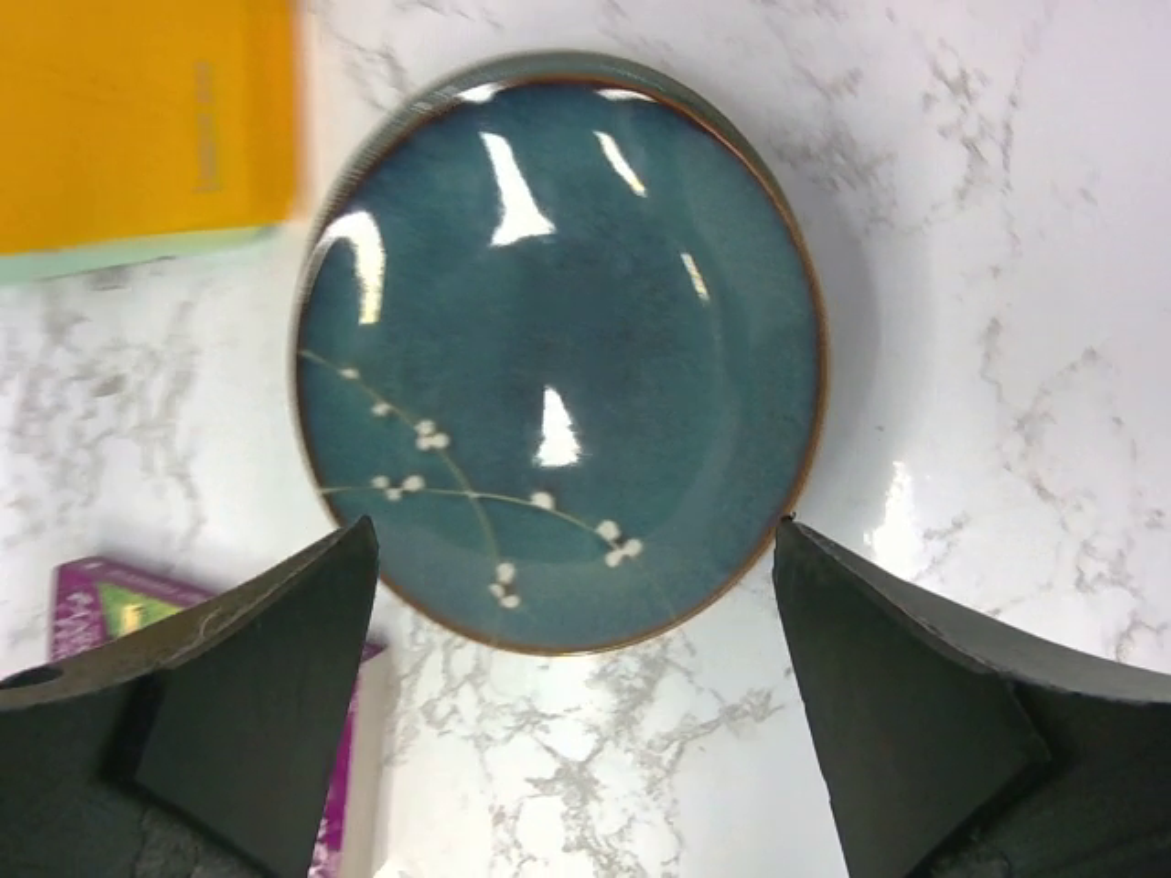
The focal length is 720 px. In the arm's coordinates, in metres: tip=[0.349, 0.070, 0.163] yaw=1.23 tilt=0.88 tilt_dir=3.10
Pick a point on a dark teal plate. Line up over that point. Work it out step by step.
Dark teal plate: pixel (562, 333)
Spot straight below the gripper: (681, 486)
Offset right in the picture ~ -0.049 m
Offset up in the picture ~ 0.057 m
Picture right, in the arm's axes = (cos(yaw), sin(yaw)) = (cos(1.23), sin(1.23)) = (0.334, 0.942)
Picture up, in the arm's axes = (-sin(yaw), cos(yaw)) = (-0.942, 0.334)
Move = offset right * picture right + offset up * picture up = -0.049 * (0.334, 0.942) + 0.057 * (-0.942, 0.334) = (-0.070, -0.027) m
Target = tip + move = (0.349, 0.070) + (-0.070, -0.027) = (0.279, 0.043) m
Length of the move = sqrt((-0.070)**2 + (-0.027)**2) = 0.075 m
Already lined up (within 0.02 m)? 0.075 >= 0.02, so no
